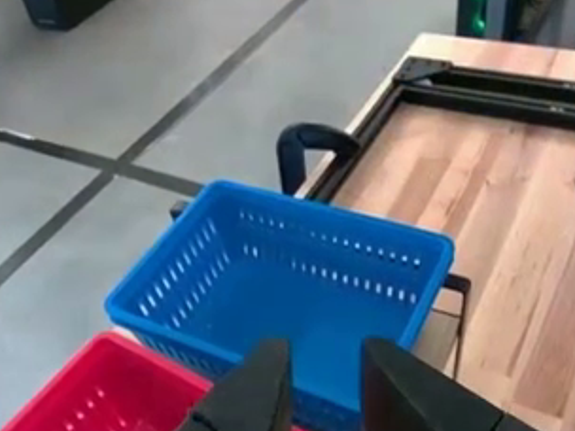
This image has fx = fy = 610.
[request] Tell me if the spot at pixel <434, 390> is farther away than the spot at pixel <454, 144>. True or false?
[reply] false
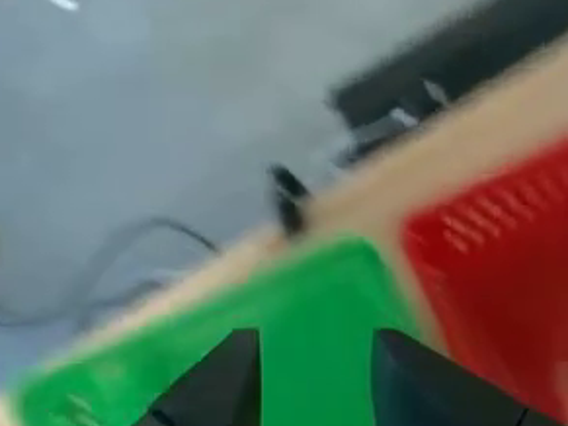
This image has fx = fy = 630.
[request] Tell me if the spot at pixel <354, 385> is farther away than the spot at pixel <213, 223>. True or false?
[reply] false
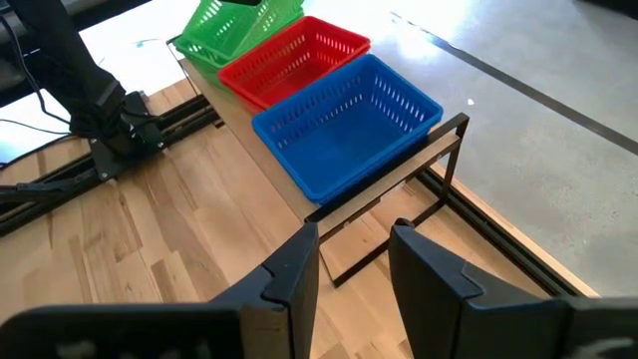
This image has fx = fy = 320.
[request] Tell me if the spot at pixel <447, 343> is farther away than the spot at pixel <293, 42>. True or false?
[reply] false
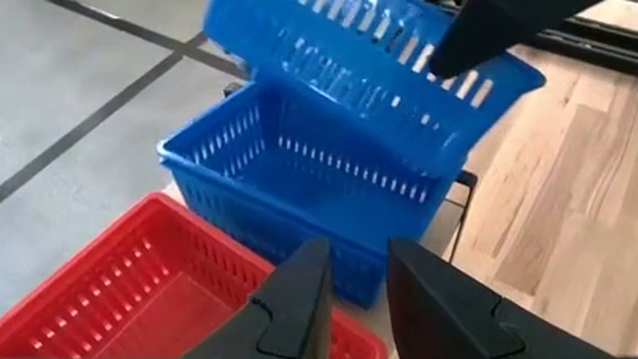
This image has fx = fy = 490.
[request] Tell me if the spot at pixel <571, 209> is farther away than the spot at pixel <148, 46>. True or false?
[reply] false
